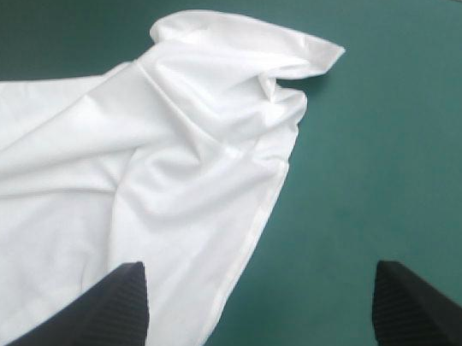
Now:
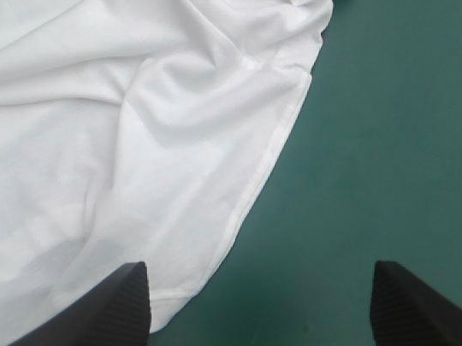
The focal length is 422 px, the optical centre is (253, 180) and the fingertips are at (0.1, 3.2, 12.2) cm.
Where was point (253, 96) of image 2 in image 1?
[235, 184]
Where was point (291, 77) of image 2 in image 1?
[269, 167]
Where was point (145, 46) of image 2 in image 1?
[134, 142]
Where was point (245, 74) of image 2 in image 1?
[227, 163]
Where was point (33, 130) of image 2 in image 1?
[32, 219]
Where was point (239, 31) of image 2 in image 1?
[221, 130]
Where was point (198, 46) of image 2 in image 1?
[184, 142]
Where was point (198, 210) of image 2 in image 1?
[186, 290]
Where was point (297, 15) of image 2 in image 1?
[275, 112]
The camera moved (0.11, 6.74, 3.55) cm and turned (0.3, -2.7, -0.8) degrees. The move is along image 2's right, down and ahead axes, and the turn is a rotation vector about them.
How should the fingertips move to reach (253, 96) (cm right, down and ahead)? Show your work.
In image 1: (235, 184)
Lens distortion: small
Without the rotation = (235, 184) rotated by (-0.3, 2.7, 0.8) degrees = (255, 186)
Parallax in y = 186 - 96 = 90 px
Pixels from centre = 186 - 180 = 6 px
Depth = (focal length · move down - pixels from centre · move ahead) / parallax = (422 · 6.74 - 6 · 3.55) / 90 = (2844.28 - 21.3) / 90 = 2822.98 / 90 = 31.4 cm
Right of the camera = (x - centre x) · depth / focal length = (253 - 253) · 31.4 / 422 = 0.0 cm
Down from the camera = (y - centre y) · depth / focal length = (96 - 180) · 31.4 / 422 = -6.3 cm
Offset = (right, down, depth) - fingertips = (0.0, -6.3, 31.4) - (0.1, 3.2, 12.2) = (-0.1, -9.5, 19.2) cm
Between the fingers? no
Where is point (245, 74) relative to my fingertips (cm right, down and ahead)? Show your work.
In image 1: (227, 163)
Lens distortion: small
Without the rotation = (227, 163) rotated by (-0.3, 2.7, 0.8) degrees = (247, 165)
Parallax in y = 165 - 74 = 91 px
Pixels from centre = 165 - 180 = -15 px
Depth = (focal length · move down - pixels from centre · move ahead) / parallax = (422 · 6.74 - (-15) · 3.55) / 91 = (2844.28 - (-53.25)) / 91 = 2897.53 / 91 = 31.8 cm
Right of the camera = (x - centre x) · depth / focal length = (245 - 253) · 31.8 / 422 = -0.6 cm
Down from the camera = (y - centre y) · depth / focal length = (74 - 180) · 31.8 / 422 = -8.0 cm
Offset = (right, down, depth) - fingertips = (-0.6, -8.0, 31.8) - (0.1, 3.2, 12.2) = (-0.7, -11.2, 19.6) cm
Between the fingers? no
